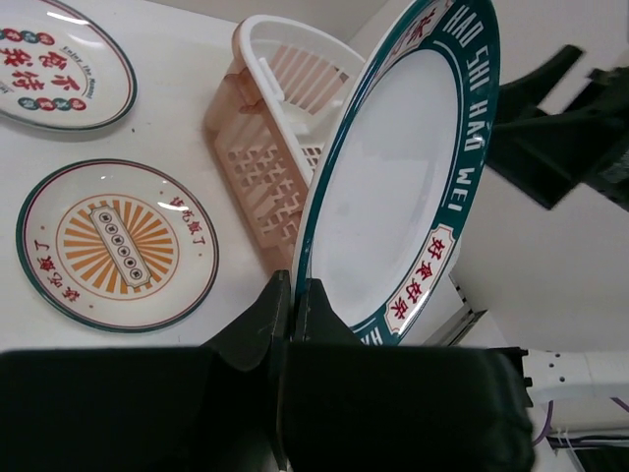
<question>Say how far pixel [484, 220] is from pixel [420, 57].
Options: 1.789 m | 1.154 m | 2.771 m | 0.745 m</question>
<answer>0.745 m</answer>
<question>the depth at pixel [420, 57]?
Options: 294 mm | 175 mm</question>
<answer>175 mm</answer>
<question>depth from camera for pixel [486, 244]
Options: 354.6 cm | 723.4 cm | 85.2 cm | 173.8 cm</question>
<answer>85.2 cm</answer>
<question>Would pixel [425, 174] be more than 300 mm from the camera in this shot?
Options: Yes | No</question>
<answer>No</answer>
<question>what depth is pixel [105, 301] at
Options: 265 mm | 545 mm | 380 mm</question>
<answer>380 mm</answer>
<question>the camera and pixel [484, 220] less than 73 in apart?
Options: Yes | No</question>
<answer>Yes</answer>
